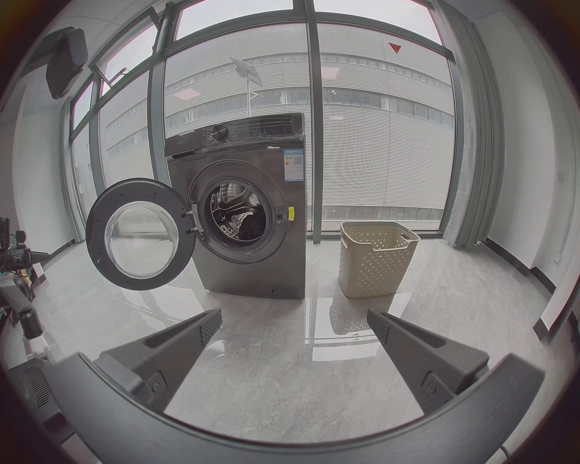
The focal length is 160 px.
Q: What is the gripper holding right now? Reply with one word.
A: Nothing
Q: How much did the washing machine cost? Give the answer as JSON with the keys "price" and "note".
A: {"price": null, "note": "The photo can't show what it cost."}
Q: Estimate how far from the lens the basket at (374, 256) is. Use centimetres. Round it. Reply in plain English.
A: In this image, the depth of the basket at (374, 256) is roughly 64 cm.
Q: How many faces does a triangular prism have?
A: Five faces
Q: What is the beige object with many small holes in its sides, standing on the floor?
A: A laundry basket
